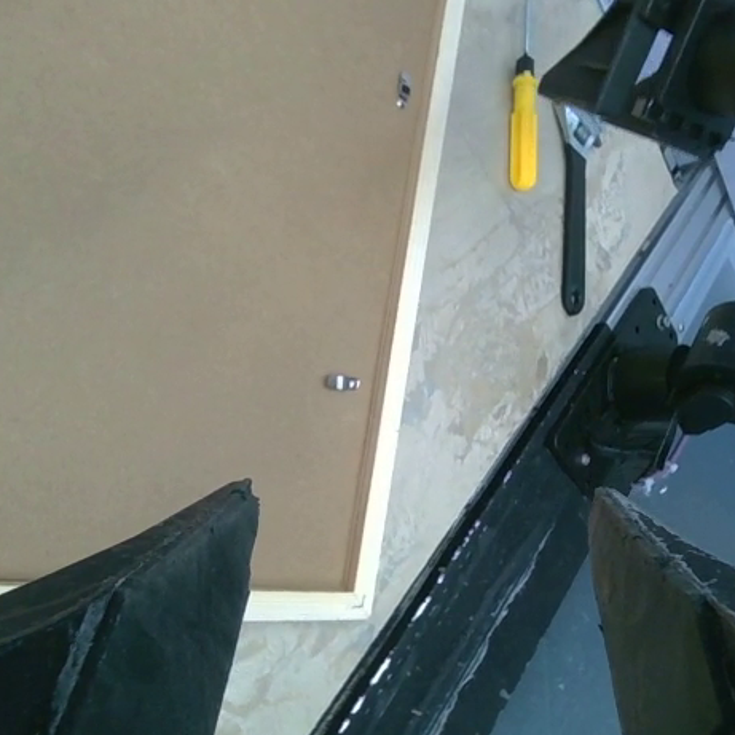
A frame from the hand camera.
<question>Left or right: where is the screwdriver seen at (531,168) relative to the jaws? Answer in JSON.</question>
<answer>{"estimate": "right"}</answer>
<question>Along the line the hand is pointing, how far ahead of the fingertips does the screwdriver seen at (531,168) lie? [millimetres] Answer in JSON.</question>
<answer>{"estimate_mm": 370}</answer>
